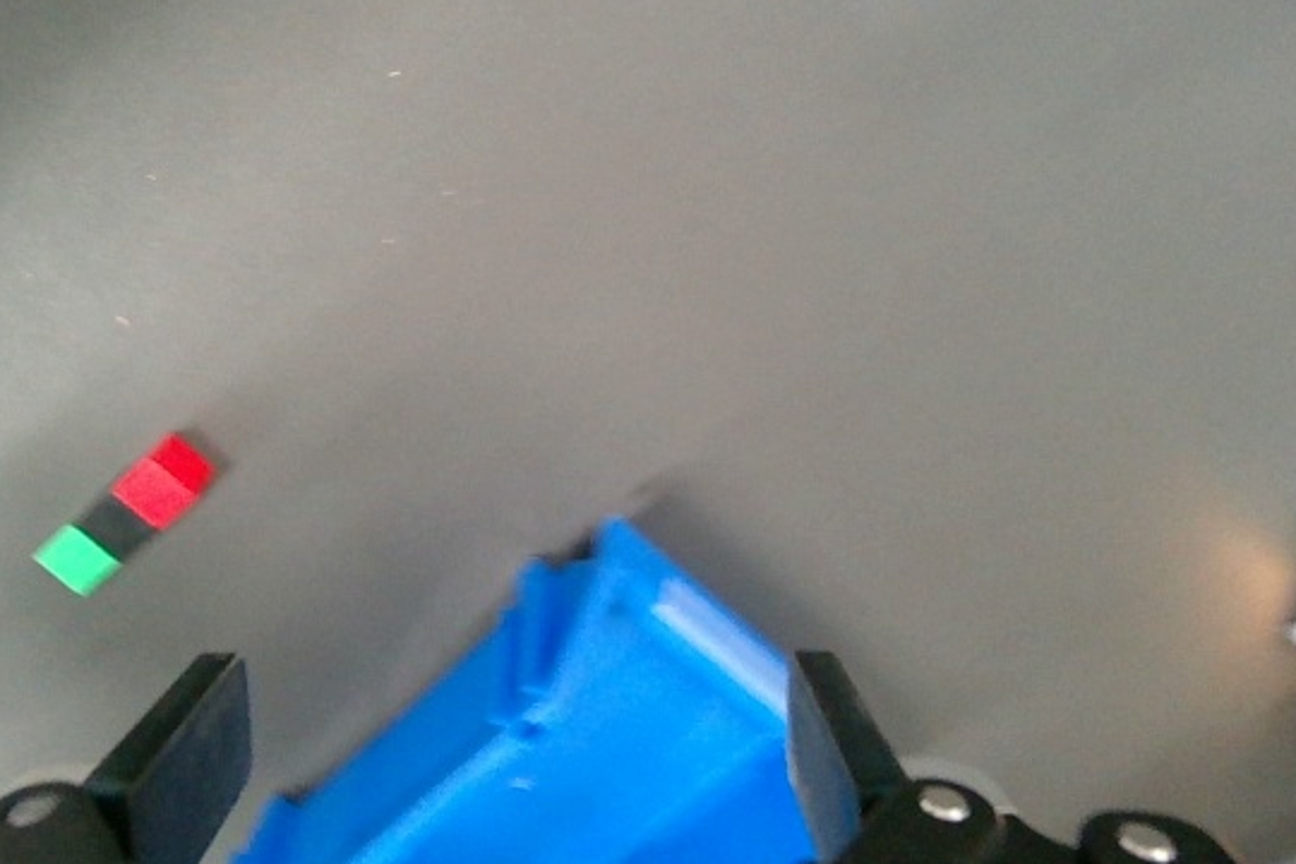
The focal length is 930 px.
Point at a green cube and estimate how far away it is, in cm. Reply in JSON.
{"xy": [78, 560], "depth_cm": 53.5}
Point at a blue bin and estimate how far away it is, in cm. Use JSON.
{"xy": [589, 776], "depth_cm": 67.3}
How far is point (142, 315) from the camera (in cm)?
54.0
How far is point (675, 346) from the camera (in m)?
0.565
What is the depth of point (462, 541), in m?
0.605
